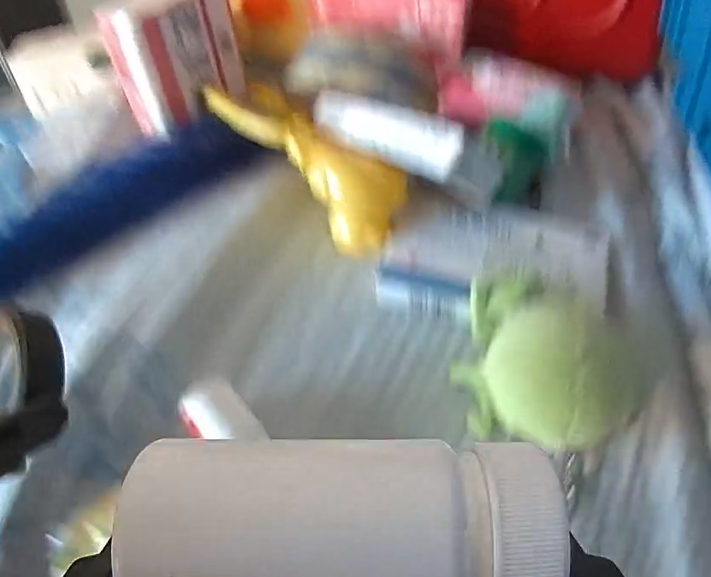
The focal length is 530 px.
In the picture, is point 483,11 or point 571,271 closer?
point 571,271

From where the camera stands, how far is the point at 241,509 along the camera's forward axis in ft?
0.272

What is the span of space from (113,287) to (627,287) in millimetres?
301

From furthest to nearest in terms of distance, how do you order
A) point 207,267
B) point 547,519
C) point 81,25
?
point 81,25 → point 207,267 → point 547,519

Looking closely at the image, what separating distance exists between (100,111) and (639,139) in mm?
452

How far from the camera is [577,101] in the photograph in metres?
0.340

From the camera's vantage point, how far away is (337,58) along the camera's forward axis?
13.00 inches

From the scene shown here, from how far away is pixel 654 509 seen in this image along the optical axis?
0.201 meters

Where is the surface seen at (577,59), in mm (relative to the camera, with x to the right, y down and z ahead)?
(184, -197, 387)

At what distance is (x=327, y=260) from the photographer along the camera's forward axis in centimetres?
30.3

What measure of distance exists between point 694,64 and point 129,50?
1.170 ft

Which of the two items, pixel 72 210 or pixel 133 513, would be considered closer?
pixel 133 513

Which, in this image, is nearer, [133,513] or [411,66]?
[133,513]

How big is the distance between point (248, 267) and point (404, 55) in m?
0.179

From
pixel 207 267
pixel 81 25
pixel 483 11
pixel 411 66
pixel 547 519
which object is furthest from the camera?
pixel 81 25

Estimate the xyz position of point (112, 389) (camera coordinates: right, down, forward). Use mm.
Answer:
(-128, 50, 254)

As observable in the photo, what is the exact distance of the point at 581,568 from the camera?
0.271 ft

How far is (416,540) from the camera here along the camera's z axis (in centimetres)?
7.9

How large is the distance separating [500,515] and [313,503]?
0.032 meters

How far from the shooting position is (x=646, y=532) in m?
0.195

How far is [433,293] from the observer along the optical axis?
266mm

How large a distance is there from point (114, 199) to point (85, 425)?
0.161 metres

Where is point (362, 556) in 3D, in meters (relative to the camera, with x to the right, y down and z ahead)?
(0.001, 0.043, 0.078)
